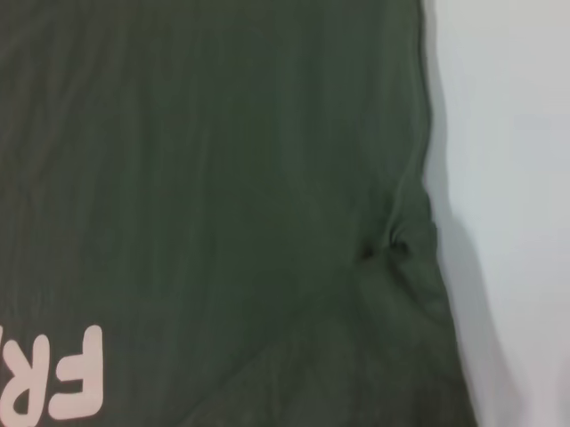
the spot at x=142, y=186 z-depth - 31.3 centimetres.
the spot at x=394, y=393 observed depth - 22.8 centimetres.
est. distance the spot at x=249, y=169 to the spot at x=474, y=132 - 11.4 centimetres.
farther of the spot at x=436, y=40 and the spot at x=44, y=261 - The spot at x=44, y=261.
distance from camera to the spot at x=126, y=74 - 34.5 centimetres.
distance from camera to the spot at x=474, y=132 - 25.2 centimetres.
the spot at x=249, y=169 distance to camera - 28.9 centimetres.
